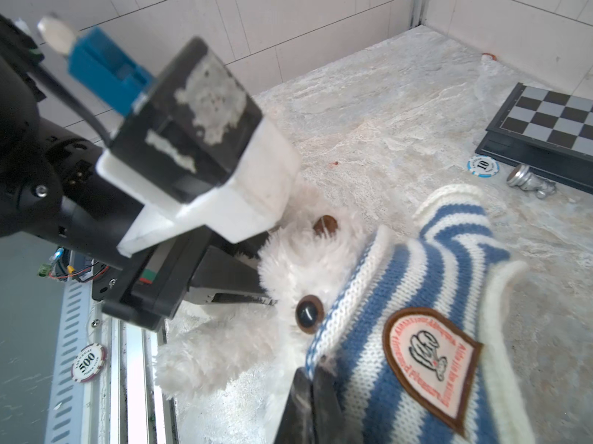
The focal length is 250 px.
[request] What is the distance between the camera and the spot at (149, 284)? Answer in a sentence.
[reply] From the lens, the spot at (149, 284) is about 11.7 cm away.
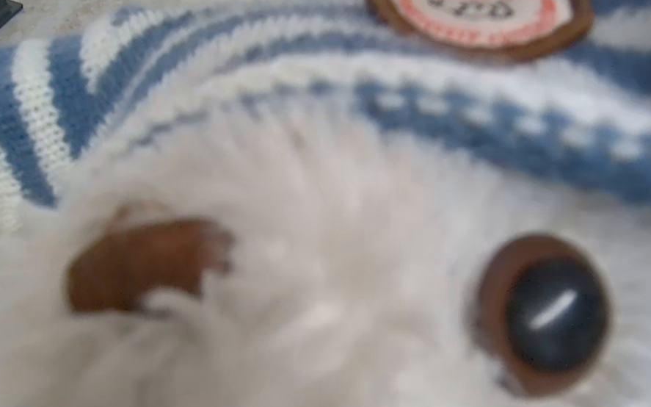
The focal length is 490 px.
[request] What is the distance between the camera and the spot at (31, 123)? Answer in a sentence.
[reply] From the lens, the spot at (31, 123) is about 10.2 cm away.
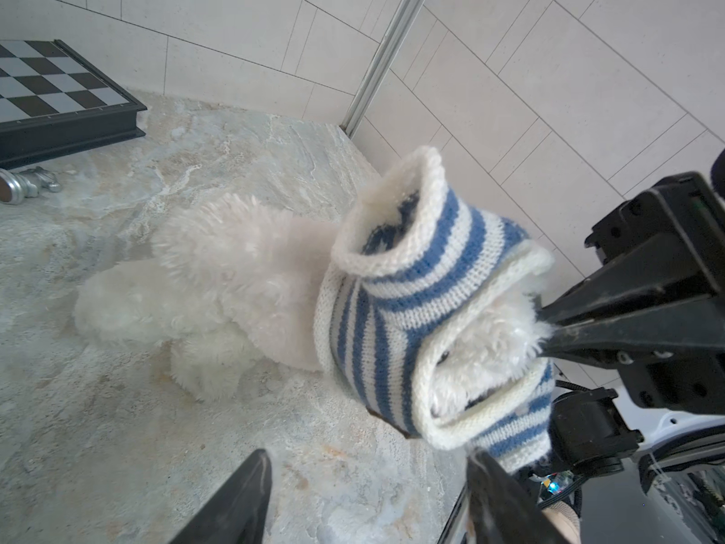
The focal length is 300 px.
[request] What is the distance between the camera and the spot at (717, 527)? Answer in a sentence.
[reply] From the lens, the spot at (717, 527) is about 63.7 cm away.
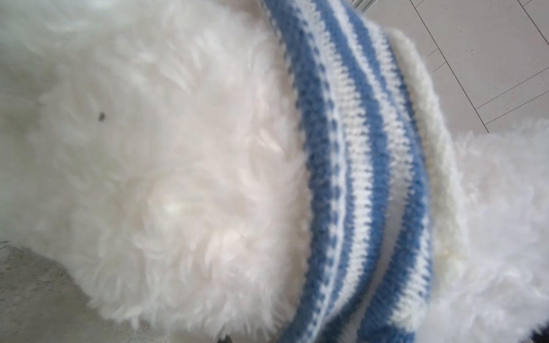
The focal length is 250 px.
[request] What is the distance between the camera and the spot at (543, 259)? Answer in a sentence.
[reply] From the lens, the spot at (543, 259) is about 8.6 cm away.
